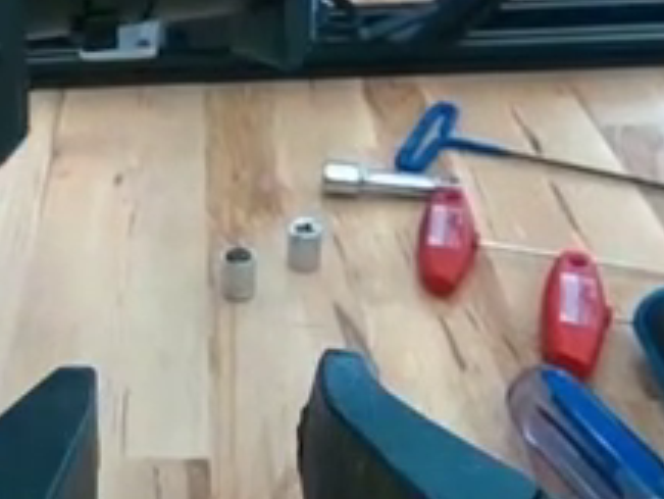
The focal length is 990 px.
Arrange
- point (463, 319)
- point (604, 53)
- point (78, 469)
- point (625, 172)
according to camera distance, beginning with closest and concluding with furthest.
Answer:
point (78, 469) → point (463, 319) → point (625, 172) → point (604, 53)

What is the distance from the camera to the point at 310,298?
0.47 metres

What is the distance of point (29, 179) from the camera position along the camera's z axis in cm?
53.7

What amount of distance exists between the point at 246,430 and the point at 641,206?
0.826 feet

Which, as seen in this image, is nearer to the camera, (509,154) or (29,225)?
(29,225)

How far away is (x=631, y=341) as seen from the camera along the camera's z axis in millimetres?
451

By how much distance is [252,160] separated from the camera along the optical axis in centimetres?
56.1

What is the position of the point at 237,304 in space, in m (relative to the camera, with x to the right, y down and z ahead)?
(-0.045, 0.025, 0.458)

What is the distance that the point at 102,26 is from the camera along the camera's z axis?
273mm

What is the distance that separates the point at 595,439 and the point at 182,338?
0.562ft

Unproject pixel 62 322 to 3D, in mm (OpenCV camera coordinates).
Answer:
(-123, 34, 440)

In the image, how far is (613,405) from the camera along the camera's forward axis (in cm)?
42.0

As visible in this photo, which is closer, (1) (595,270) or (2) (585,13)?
(1) (595,270)

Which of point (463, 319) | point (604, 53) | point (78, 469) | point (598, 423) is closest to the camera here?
point (78, 469)

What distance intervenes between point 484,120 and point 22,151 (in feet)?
0.89

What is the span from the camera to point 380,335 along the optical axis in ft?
1.47

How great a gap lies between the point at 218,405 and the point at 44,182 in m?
0.20

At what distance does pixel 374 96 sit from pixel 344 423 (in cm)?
54.7

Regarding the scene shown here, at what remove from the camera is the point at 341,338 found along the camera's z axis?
44.3cm

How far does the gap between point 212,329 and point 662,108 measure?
32.4cm

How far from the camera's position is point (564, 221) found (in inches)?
20.70

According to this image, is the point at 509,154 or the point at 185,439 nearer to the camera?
the point at 185,439

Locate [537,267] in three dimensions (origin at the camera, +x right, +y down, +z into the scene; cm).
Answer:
(9.2, 0.8, 49.3)
